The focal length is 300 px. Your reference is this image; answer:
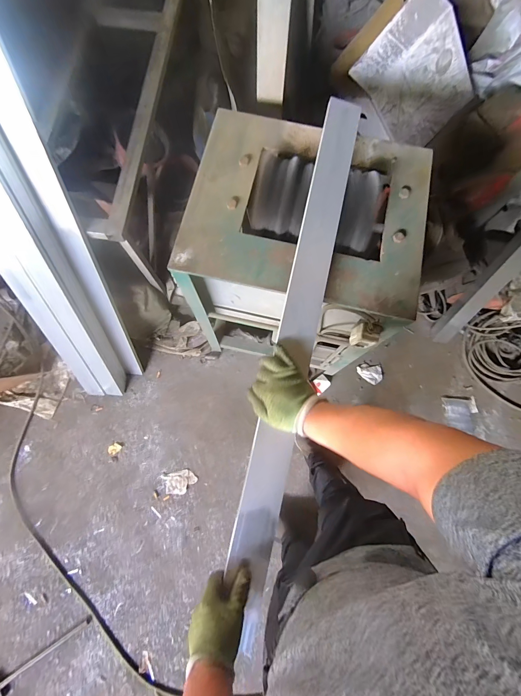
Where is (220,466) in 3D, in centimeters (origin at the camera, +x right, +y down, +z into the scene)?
(-17.7, 51.9, 133.1)

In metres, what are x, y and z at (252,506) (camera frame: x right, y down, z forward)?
(-0.016, 0.313, 0.602)

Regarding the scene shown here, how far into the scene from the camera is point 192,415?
1.38 meters

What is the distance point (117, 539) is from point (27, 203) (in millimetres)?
1265

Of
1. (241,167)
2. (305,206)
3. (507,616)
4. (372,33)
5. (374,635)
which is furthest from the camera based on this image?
(372,33)

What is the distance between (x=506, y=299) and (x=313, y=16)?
1634 millimetres

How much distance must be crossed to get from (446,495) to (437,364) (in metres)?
1.34

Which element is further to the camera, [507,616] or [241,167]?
[241,167]

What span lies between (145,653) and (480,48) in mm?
3014

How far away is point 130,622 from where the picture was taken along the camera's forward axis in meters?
1.21

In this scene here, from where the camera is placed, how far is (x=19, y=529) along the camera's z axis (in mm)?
1263

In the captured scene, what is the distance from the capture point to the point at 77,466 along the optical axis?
1314 mm

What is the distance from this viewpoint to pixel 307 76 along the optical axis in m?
1.70

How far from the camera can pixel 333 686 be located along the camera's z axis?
0.26m

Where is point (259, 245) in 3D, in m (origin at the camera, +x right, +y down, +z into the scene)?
(-0.004, -0.246, 0.732)

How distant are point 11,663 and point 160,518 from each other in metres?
0.74

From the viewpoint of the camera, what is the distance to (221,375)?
1.41 meters

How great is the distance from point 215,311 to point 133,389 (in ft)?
2.09

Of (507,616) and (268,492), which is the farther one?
(268,492)

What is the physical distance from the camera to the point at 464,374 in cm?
145.0

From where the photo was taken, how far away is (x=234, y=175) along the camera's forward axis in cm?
78.4

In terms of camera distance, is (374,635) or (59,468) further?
(59,468)

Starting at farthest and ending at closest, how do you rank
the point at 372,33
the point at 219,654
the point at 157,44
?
the point at 372,33 > the point at 157,44 > the point at 219,654
